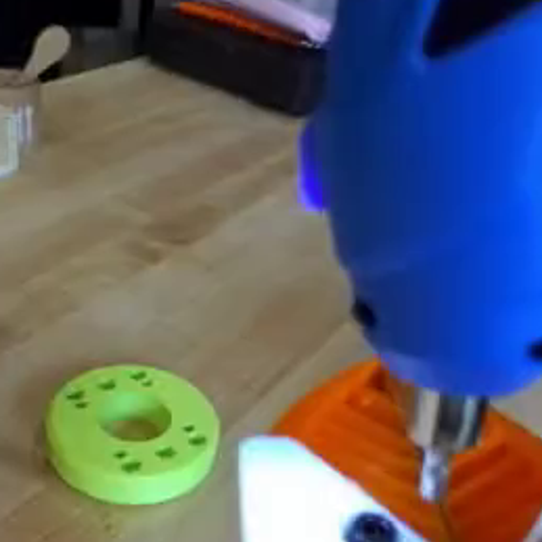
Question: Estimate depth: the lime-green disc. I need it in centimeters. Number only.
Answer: 40.8

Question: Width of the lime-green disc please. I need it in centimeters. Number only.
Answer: 8.5

